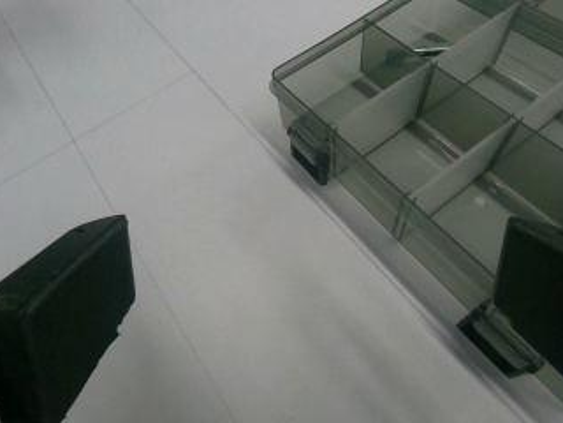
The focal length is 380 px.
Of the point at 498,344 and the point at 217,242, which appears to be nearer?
the point at 498,344

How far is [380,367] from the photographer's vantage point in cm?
16.5

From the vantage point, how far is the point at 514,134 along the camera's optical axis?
0.561 feet

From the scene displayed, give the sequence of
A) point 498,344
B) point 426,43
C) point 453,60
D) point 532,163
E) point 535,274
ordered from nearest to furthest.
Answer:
point 535,274 < point 498,344 < point 532,163 < point 453,60 < point 426,43

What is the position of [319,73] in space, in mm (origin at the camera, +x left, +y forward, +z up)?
(-21, 217, 79)

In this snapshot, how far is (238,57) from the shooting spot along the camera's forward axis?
0.878 ft

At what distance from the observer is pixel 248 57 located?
0.266m

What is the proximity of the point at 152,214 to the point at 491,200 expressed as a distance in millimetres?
181

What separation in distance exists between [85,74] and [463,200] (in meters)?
0.268

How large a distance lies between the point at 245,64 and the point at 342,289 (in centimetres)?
16.9

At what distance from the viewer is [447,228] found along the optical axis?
0.190m

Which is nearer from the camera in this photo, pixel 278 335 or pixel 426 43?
pixel 278 335

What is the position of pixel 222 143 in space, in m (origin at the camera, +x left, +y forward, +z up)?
(0.036, 0.233, 0.041)

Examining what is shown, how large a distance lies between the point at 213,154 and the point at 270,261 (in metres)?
0.078

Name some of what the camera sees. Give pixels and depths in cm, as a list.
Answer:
- box [467, 133]: 19.8 cm

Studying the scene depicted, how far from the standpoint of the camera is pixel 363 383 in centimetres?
16.2

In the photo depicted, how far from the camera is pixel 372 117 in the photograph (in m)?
0.188

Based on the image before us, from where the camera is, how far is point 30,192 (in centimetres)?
23.1
